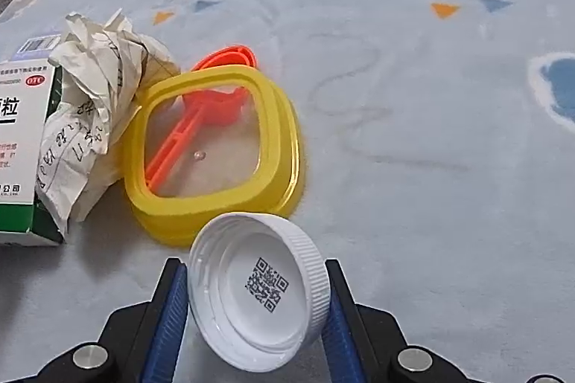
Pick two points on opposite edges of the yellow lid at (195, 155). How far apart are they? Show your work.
Actual size ≈ 6.9 cm
Opposite edges: (124, 178), (297, 124)
Apparent size = √((297 - 124)² + (178 - 124)²) = 181 px
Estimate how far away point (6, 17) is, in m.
0.386
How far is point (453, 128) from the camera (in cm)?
16.9
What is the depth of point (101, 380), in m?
0.071
